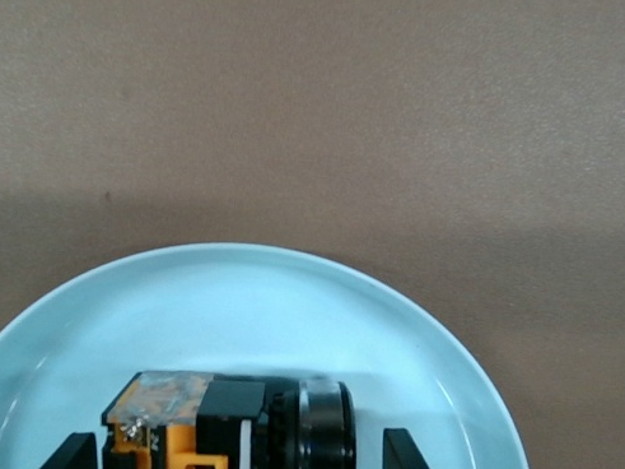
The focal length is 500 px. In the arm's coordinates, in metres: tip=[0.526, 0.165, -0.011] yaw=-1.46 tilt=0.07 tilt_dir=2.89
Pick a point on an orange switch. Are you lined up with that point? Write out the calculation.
Orange switch: at (225, 450)
Going straight down, the gripper lands at: (242, 440)
Error right in the image ~ -0.001 m
Error up in the image ~ 0.018 m, after correcting for the viewing angle (in raw pixels, the point is below the landing spot)
Image right, in the arm's axes = (cos(yaw), sin(yaw)) = (cos(-1.46), sin(-1.46)) = (0.111, -0.994)
Image up, in the arm's axes = (-sin(yaw), cos(yaw)) = (0.994, 0.111)
Move = error right * image right + error up * image up = -0.001 * (0.111, -0.994) + 0.018 * (0.994, 0.111) = (0.018, 0.003) m
New position = tip + move = (0.526, 0.165) + (0.018, 0.003) = (0.544, 0.168) m
Distance to move = sqrt(0.018**2 + 0.003**2) = 0.018 m
Lined up (within 0.02 m)? 0.018 < 0.02, so yes
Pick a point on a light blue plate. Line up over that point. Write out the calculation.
Light blue plate: at (245, 301)
Going straight down, the gripper lands at: (242, 440)
Error right in the image ~ 0.002 m
Error up in the image ~ 0.048 m
Image right, in the arm's axes = (cos(yaw), sin(yaw)) = (cos(-1.46), sin(-1.46)) = (0.111, -0.994)
Image up, in the arm's axes = (-sin(yaw), cos(yaw)) = (0.994, 0.111)
Move = error right * image right + error up * image up = 0.002 * (0.111, -0.994) + 0.048 * (0.994, 0.111) = (0.048, 0.003) m
New position = tip + move = (0.526, 0.165) + (0.048, 0.003) = (0.574, 0.168) m
Distance to move = sqrt(0.048**2 + 0.003**2) = 0.048 m
Lined up already (within 0.02 m)? 0.048 >= 0.02, so no
